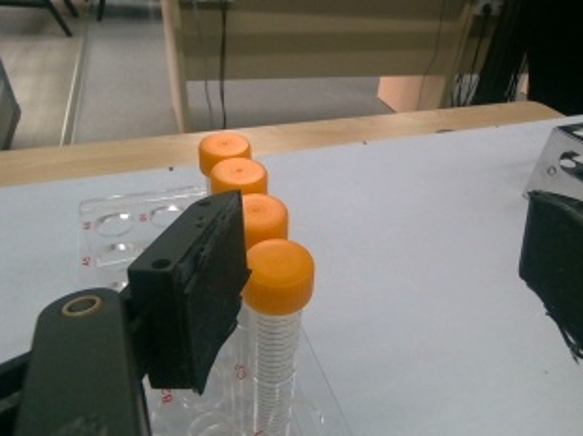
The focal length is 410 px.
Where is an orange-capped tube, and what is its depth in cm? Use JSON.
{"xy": [237, 173], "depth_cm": 14.9}
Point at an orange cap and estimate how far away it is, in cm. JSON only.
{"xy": [277, 292], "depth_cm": 11.1}
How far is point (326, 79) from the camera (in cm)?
260.1
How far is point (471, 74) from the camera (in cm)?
183.7
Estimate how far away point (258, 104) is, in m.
2.169
